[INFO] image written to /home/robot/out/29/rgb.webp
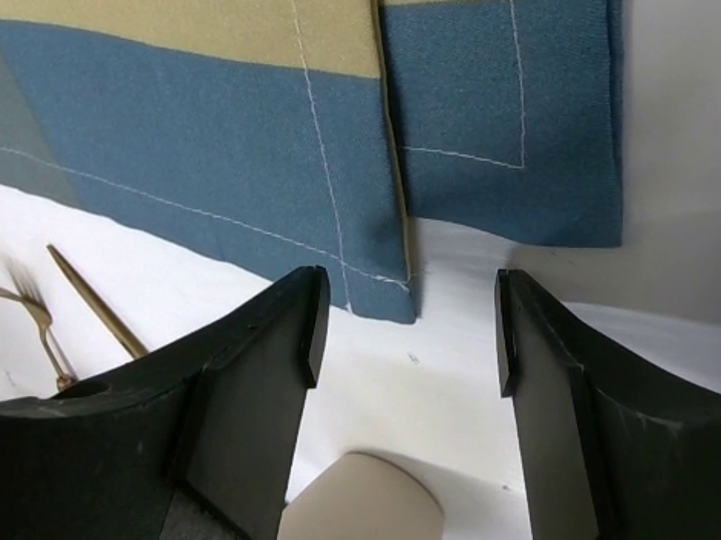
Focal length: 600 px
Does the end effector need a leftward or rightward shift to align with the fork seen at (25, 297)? left
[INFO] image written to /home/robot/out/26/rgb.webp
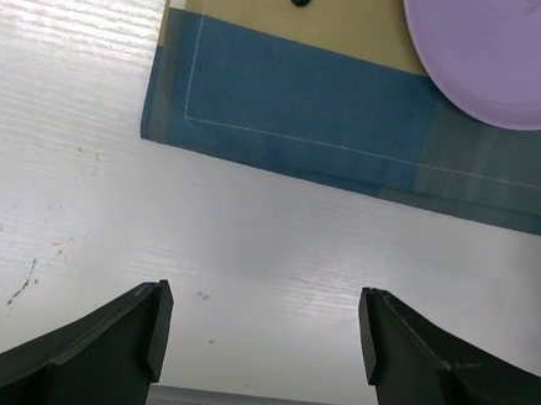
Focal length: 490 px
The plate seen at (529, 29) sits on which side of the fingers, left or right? right
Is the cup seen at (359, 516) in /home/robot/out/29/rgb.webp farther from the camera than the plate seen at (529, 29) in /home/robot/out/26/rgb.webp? nope
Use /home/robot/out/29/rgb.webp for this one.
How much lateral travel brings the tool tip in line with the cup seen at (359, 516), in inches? 0.8 inches to the left
